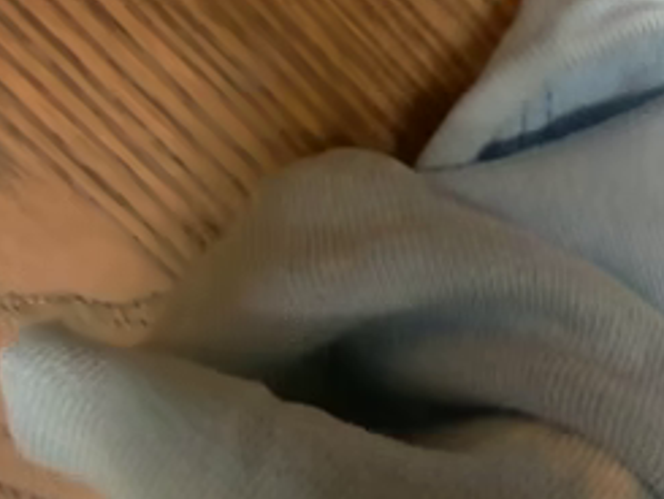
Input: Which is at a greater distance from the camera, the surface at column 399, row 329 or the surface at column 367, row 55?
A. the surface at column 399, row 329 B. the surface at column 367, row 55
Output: B
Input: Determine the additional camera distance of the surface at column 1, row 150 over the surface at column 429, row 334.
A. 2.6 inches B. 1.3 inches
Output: B
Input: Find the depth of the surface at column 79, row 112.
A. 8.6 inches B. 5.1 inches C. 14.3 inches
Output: B
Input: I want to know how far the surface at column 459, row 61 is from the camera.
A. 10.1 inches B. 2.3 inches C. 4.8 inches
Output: C
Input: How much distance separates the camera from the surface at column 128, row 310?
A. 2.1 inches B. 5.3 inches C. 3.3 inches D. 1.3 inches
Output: B
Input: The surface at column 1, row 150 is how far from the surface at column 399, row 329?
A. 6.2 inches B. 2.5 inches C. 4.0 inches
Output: B
